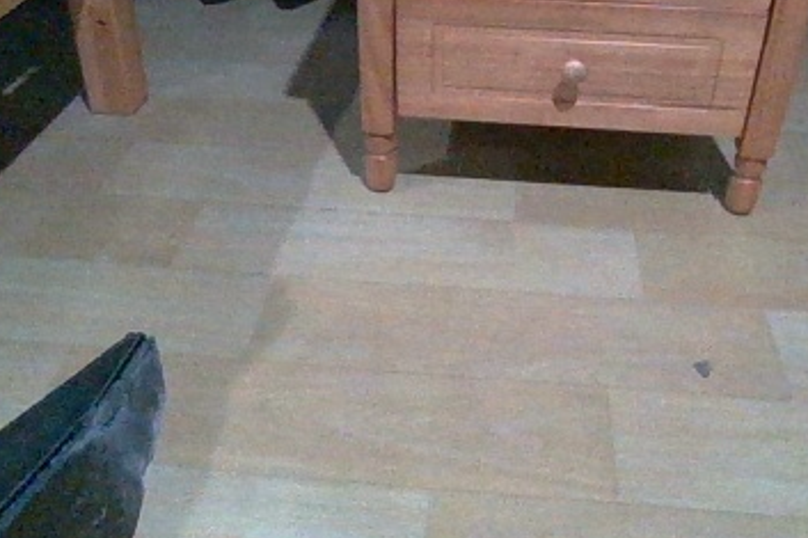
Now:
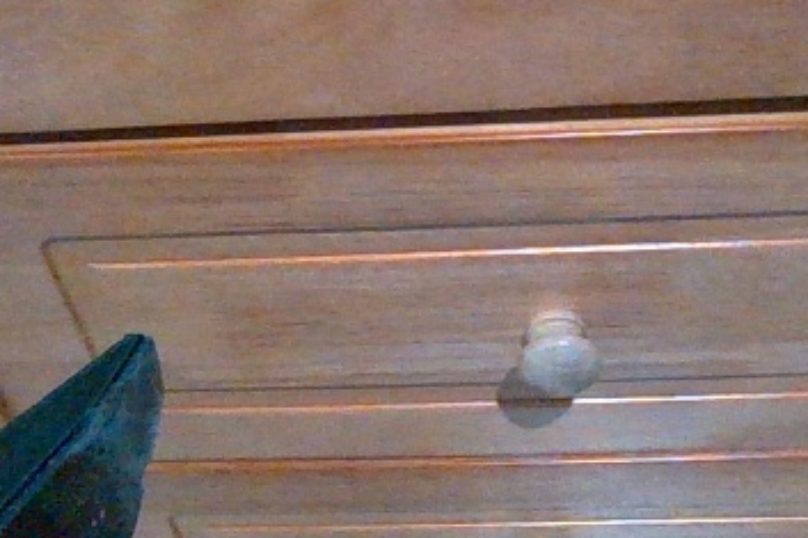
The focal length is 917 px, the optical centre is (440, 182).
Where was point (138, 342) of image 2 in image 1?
on the gripper
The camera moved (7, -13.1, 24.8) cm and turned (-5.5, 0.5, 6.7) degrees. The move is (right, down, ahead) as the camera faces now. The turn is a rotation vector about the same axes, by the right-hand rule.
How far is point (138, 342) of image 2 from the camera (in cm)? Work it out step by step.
In image 1: it moves with the camera, so can't triangulate
Depth by eye ~ 9.7 cm
